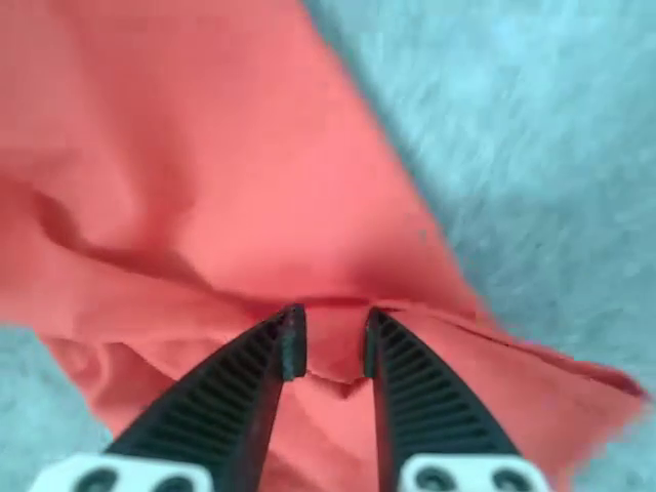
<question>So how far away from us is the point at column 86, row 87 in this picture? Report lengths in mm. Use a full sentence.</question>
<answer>Looking through the camera, the point at column 86, row 87 is about 133 millimetres away.</answer>
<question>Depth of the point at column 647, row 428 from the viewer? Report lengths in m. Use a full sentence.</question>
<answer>Looking through the camera, the point at column 647, row 428 is about 0.195 metres away.</answer>
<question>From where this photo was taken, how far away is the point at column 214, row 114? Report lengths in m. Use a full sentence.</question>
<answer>Measured from the camera, the point at column 214, row 114 is 0.135 metres away.</answer>
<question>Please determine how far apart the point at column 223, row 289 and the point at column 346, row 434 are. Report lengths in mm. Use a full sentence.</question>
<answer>distance from the point at column 223, row 289 to the point at column 346, row 434 is roughly 71 millimetres</answer>
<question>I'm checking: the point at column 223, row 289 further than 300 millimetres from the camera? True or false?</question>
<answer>False.</answer>
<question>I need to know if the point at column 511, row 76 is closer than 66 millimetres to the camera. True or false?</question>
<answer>False.</answer>
